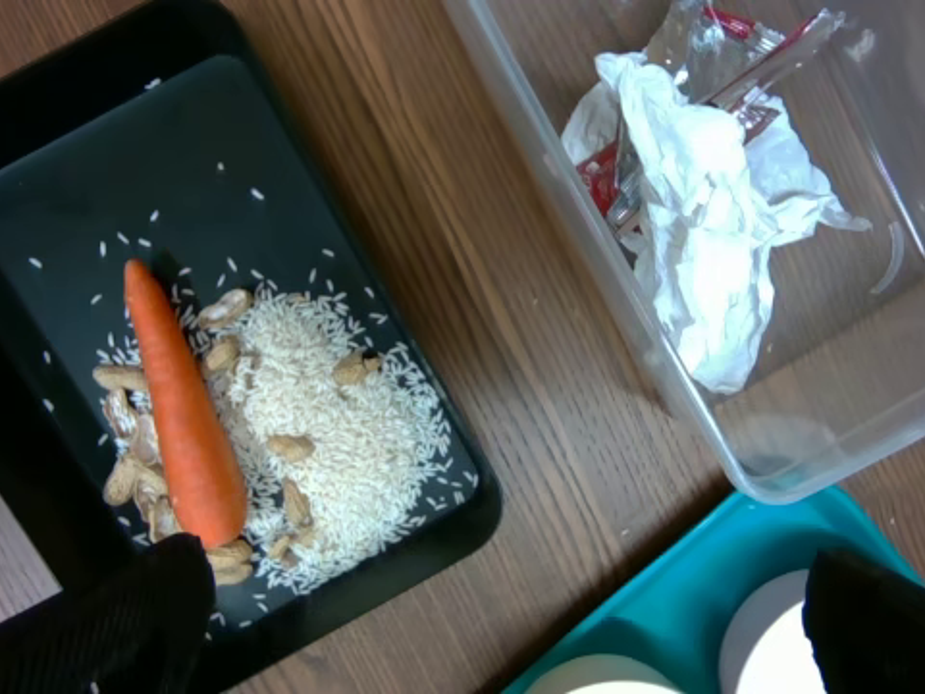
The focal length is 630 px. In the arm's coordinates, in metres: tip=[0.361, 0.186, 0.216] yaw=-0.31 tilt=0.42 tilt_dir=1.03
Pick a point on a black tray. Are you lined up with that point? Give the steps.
Black tray: at (39, 170)
Spot straight below the gripper: (465, 395)
Gap right in the picture ~ -0.200 m
Gap up in the picture ~ 0.105 m
Picture right, in the arm's axes = (cos(yaw), sin(yaw)) = (cos(-0.31), sin(-0.31)) = (0.952, -0.305)
Picture up, in the arm's axes = (-sin(yaw), cos(yaw)) = (0.305, 0.952)
Move = gap right * picture right + gap up * picture up = -0.200 * (0.952, -0.305) + 0.105 * (0.305, 0.952) = (-0.158, 0.161) m
Goal = tip + move = (0.361, 0.186) + (-0.158, 0.161) = (0.203, 0.347) m
Distance to move = sqrt((-0.158)**2 + 0.161**2) = 0.226 m
Lined up (within 0.02 m)? 0.226 >= 0.02, so no
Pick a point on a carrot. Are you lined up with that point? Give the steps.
Carrot: at (197, 453)
Spot straight below the gripper: (465, 395)
Gap right in the picture ~ -0.120 m
Gap up in the picture ~ -0.024 m
Picture right, in the arm's axes = (cos(yaw), sin(yaw)) = (cos(-0.31), sin(-0.31)) = (0.952, -0.305)
Picture up, in the arm's axes = (-sin(yaw), cos(yaw)) = (0.305, 0.952)
Move = gap right * picture right + gap up * picture up = -0.120 * (0.952, -0.305) + (-0.024) * (0.305, 0.952) = (-0.122, 0.014) m
Goal = tip + move = (0.361, 0.186) + (-0.122, 0.014) = (0.239, 0.200) m
Distance to move = sqrt((-0.122)**2 + 0.014**2) = 0.123 m
Lined up (within 0.02 m)? 0.123 >= 0.02, so no
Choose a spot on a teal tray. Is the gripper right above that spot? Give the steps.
Teal tray: at (660, 623)
Spot straight below the gripper: (465, 395)
Gap right in the picture ~ 0.103 m
Gap up in the picture ~ -0.121 m
Picture right, in the arm's axes = (cos(yaw), sin(yaw)) = (cos(-0.31), sin(-0.31)) = (0.952, -0.305)
Picture up, in the arm's axes = (-sin(yaw), cos(yaw)) = (0.305, 0.952)
Move = gap right * picture right + gap up * picture up = 0.103 * (0.952, -0.305) + (-0.121) * (0.305, 0.952) = (0.061, -0.147) m
Goal = tip + move = (0.361, 0.186) + (0.061, -0.147) = (0.422, 0.039) m
Distance to move = sqrt(0.061**2 + (-0.147)**2) = 0.159 m
Lined up (within 0.02 m)? 0.159 >= 0.02, so no
